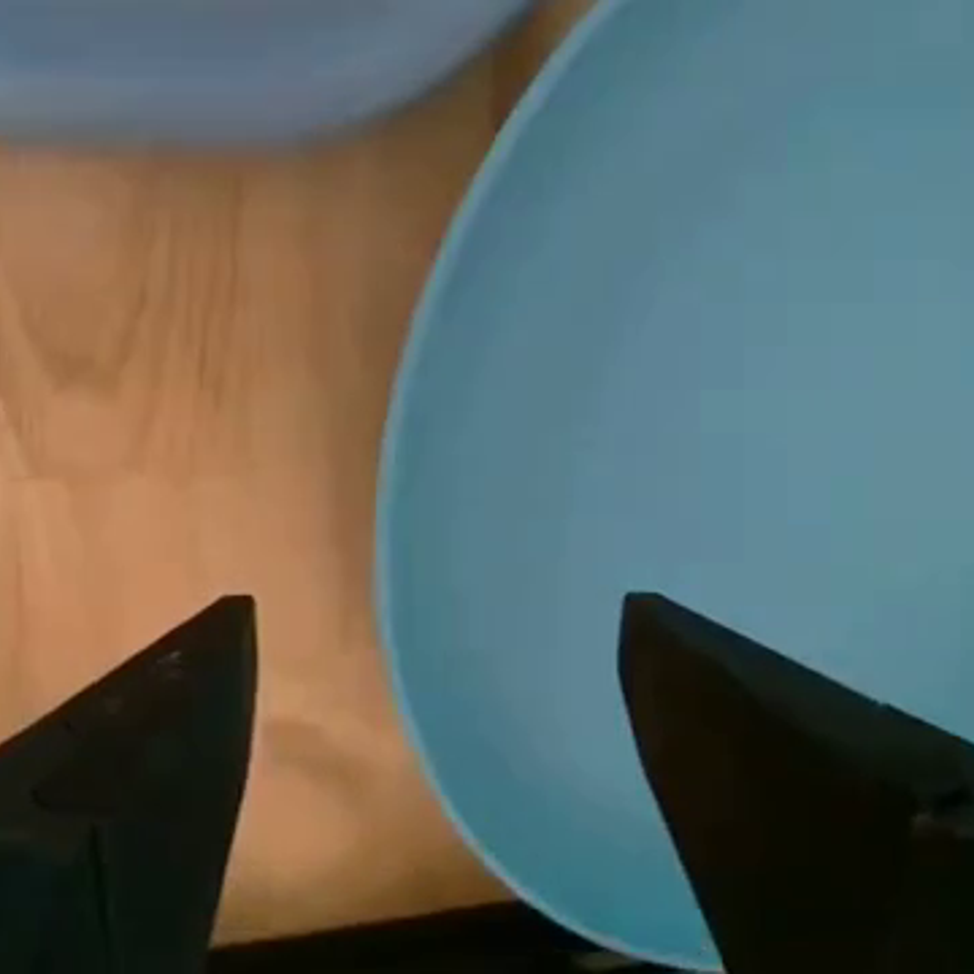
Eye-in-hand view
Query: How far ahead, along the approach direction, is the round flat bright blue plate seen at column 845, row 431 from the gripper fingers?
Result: 9.7cm
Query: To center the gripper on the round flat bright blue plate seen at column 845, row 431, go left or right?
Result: right
